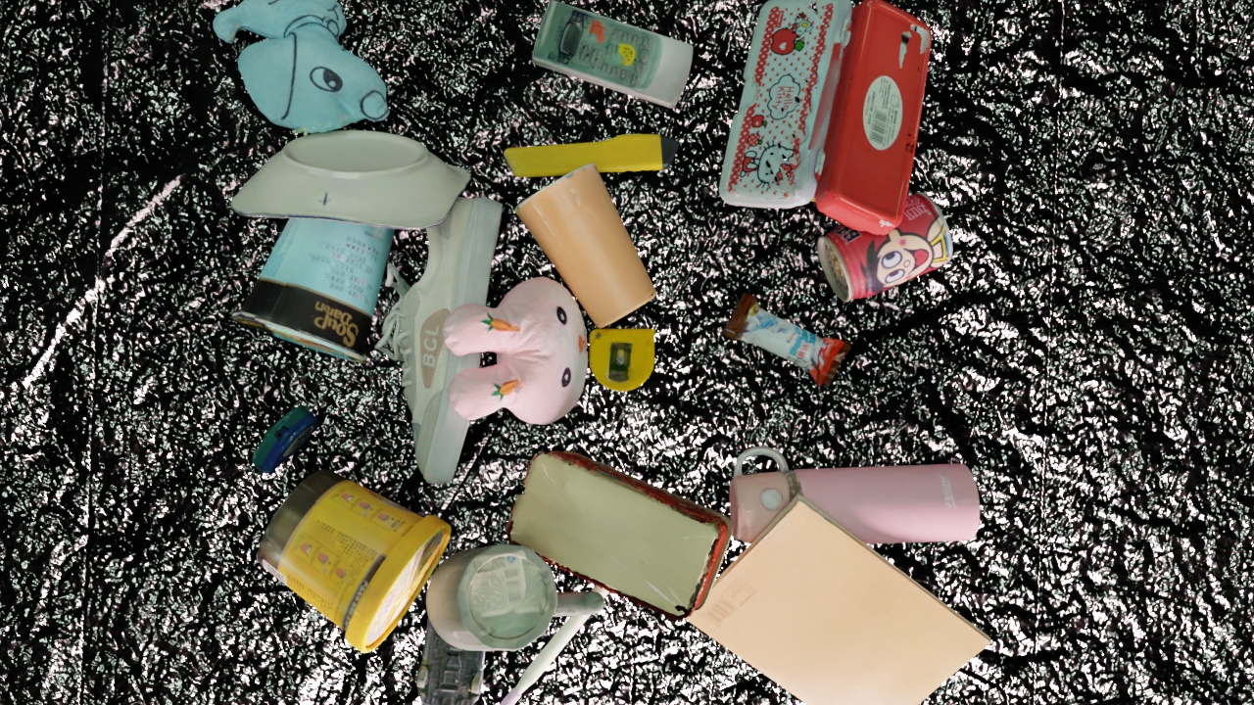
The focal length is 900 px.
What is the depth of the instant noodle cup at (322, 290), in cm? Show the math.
Opposite edges: (233, 314), (366, 346)
Physical span ≈ 11.4 cm
Span in the image = √((366 − 233)² + (346 − 314)²) = 137 px
Depth = focal length × physical span / span in the image = 900 × 11.4 / 137 = 74.9 cm
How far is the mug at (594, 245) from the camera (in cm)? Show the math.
Opposite edges: (552, 182), (632, 312)
Physical span ≈ 12.9 cm
Span in the image = √((632 − 552)² + (312 − 182)²) = 153 px
Depth = focal length × physical span / span in the image = 900 × 12.9 / 153 = 75.9 cm
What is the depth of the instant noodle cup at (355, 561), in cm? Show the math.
Opposite edges: (283, 504), (416, 598)
Physical span ≈ 13.3 cm
Span in the image = √((416 − 283)² + (598 − 504)²) = 163 px
Depth = focal length × physical span / span in the image = 900 × 13.3 / 163 = 73.4 cm
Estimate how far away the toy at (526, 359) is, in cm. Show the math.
Opposite edges: (534, 277), (533, 424)
Physical span ≈ 11.8 cm
Span in the image = √((534 − 533)² + (424 − 277)²) = 147 px
Depth = focal length × physical span / span in the image = 900 × 11.8 / 147 = 72.2 cm
